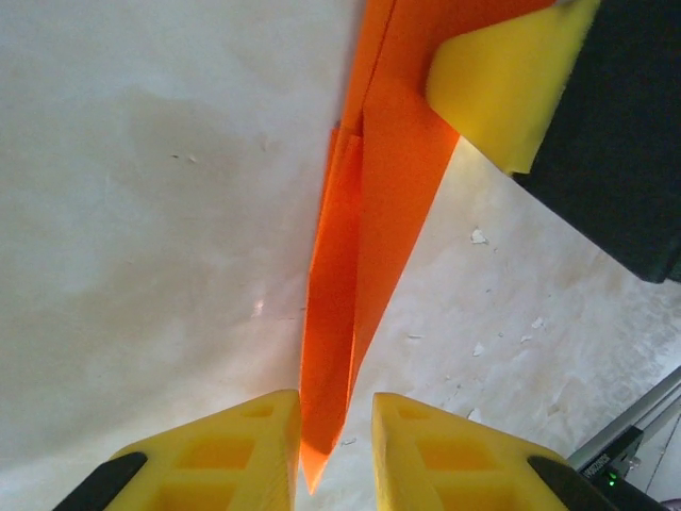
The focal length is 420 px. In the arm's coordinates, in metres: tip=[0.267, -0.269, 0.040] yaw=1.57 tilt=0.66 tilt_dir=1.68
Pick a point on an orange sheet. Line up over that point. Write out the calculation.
Orange sheet: pixel (391, 144)
Going straight down, the gripper lands at: (276, 356)
Error right in the picture ~ 0.035 m
Error up in the picture ~ 0.053 m
Picture right, in the arm's axes = (cos(yaw), sin(yaw)) = (cos(1.57), sin(1.57)) = (0.001, 1.000)
Picture up, in the arm's axes = (-sin(yaw), cos(yaw)) = (-1.000, 0.001)
Move = error right * picture right + error up * picture up = 0.035 * (0.001, 1.000) + 0.053 * (-1.000, 0.001) = (-0.053, 0.035) m
New position = tip + move = (0.267, -0.269) + (-0.053, 0.035) = (0.214, -0.234) m
Length of the move = sqrt((-0.053)**2 + 0.035**2) = 0.064 m
Lined up to begin with (within 0.02 m)? 0.064 >= 0.02, so no
